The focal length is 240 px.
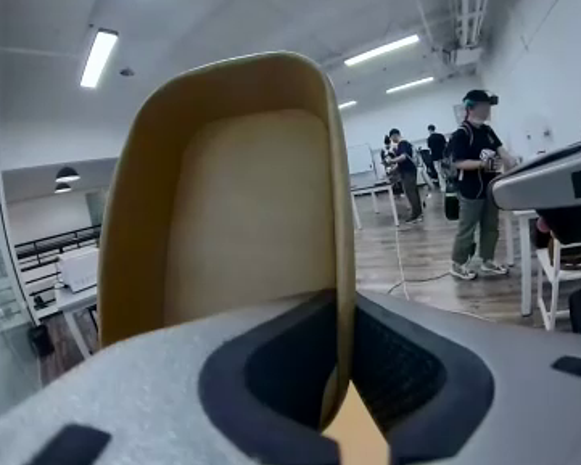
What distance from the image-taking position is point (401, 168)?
3.768m

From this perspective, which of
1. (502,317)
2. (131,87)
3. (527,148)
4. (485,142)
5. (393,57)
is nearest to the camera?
(502,317)

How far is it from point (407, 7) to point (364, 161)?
3.313 m

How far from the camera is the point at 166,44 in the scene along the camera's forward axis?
2972 mm

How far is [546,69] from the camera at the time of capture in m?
1.254

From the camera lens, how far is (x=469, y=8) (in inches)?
63.19

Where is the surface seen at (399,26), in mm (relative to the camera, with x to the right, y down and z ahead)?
(1992, -3865, 3205)

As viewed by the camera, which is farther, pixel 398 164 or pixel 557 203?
pixel 398 164

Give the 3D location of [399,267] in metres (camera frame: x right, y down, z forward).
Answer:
(1.224, 0.444, 2.631)

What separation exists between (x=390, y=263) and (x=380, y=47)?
10.583 feet

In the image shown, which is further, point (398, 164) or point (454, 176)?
point (398, 164)

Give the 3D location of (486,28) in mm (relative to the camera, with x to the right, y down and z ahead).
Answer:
(3469, -3534, 2429)

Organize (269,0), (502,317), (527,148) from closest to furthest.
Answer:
(502,317), (527,148), (269,0)

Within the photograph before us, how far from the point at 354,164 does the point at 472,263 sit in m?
3.668

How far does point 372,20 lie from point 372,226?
12.752 ft

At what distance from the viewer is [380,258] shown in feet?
9.950

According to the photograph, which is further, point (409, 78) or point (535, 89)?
point (409, 78)

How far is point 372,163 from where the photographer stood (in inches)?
199.29

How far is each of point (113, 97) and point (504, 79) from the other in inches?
265.14

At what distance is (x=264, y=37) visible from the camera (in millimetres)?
3325

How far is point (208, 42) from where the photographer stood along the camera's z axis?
10.479ft

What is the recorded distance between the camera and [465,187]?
1739 mm

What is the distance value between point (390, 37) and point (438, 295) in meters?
4.907
